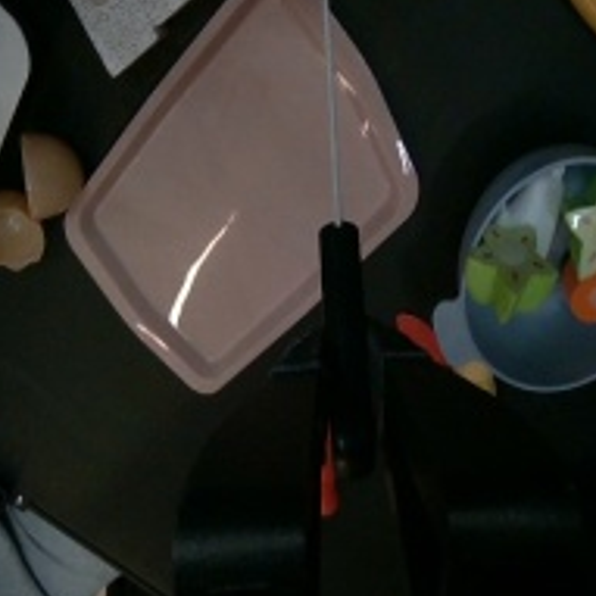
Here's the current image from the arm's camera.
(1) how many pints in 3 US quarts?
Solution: 6 pints.
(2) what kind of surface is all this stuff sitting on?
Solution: A dark, blackish tabletop.
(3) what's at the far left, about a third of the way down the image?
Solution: Brown eggshell halves, or toy ones.
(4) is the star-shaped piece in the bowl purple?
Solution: No, it's green.
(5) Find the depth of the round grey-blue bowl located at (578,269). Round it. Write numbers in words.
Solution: twenty-eight centimetres
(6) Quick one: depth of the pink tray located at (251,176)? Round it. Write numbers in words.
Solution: thirty-four centimetres
